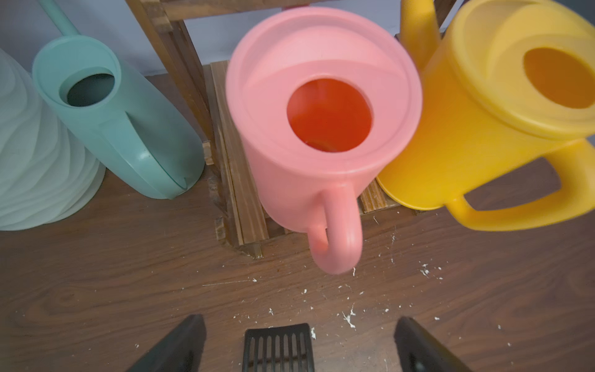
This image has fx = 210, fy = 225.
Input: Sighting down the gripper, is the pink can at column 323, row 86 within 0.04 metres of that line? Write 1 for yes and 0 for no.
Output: 0
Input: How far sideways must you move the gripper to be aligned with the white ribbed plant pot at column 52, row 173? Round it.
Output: Left by 0.34 metres.
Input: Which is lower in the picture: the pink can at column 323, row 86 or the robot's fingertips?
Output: The robot's fingertips.
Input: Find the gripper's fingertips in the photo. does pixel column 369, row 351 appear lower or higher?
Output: Lower.
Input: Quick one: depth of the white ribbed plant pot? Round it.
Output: About 0.29 metres.
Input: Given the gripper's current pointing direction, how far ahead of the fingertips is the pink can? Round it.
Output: About 0.06 metres.
